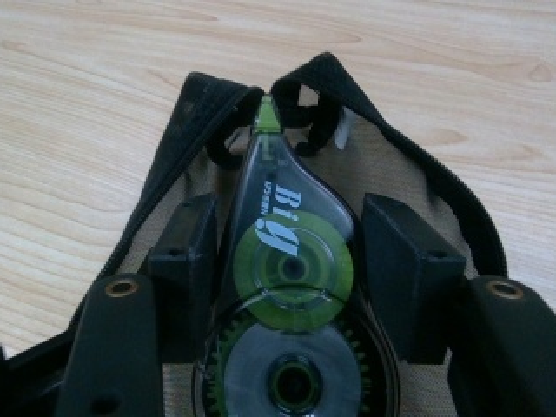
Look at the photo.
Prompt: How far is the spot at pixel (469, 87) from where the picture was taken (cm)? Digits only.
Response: 23

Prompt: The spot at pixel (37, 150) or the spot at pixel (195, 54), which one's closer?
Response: spot at pixel (37, 150)

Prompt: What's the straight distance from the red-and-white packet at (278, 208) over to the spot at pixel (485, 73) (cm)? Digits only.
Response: Not in this picture

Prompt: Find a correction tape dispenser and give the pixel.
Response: (287, 294)

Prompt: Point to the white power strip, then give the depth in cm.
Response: Not in frame

